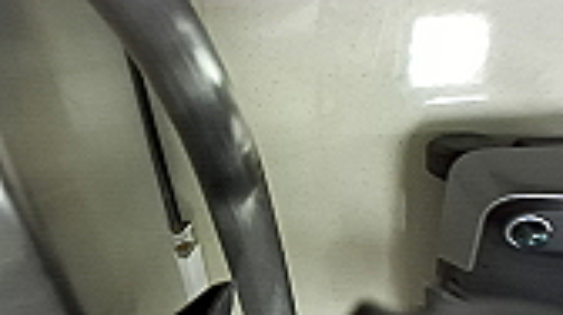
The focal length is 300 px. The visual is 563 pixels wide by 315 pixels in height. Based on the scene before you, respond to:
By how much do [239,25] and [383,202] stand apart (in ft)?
1.836

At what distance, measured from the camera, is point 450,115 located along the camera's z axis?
0.665 m

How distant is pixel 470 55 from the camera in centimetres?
61.3

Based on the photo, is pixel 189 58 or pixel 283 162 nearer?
pixel 189 58

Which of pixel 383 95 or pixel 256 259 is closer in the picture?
pixel 256 259

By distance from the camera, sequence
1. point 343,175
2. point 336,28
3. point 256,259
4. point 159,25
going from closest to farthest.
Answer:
point 159,25
point 256,259
point 336,28
point 343,175

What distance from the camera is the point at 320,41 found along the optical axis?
668 millimetres

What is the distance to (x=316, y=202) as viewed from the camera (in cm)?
82.8

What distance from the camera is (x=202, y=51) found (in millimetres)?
133

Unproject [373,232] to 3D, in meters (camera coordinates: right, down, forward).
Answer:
(0.252, 0.206, 0.824)

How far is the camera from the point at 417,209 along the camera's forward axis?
0.766m

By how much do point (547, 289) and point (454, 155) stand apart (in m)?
0.248

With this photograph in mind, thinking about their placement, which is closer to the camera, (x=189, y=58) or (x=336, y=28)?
(x=189, y=58)

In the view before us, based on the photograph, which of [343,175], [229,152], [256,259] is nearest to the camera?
[229,152]

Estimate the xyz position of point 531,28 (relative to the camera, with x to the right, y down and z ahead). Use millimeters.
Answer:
(476, -246, 574)

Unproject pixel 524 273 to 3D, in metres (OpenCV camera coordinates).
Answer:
(0.372, 0.177, 0.461)

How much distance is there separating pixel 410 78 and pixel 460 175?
24.7cm

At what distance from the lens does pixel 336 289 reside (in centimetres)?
93.7

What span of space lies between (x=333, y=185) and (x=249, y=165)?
658mm

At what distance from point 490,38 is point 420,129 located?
21.7 centimetres

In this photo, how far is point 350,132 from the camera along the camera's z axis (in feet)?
2.396

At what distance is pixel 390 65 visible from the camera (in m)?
0.656

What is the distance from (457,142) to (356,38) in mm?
299
